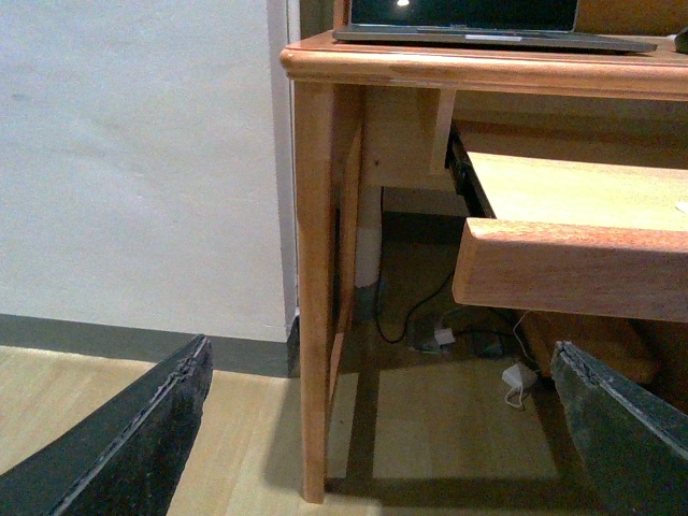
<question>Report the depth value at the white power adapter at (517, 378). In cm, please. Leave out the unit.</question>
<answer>100.9</answer>
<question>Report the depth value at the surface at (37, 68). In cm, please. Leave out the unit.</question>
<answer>69.8</answer>
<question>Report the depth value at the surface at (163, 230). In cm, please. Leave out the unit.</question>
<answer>83.7</answer>
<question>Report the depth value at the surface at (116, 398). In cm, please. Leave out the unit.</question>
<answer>7.6</answer>
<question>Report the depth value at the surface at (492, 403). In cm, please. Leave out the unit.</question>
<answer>96.1</answer>
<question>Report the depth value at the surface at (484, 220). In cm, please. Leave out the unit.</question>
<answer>23.8</answer>
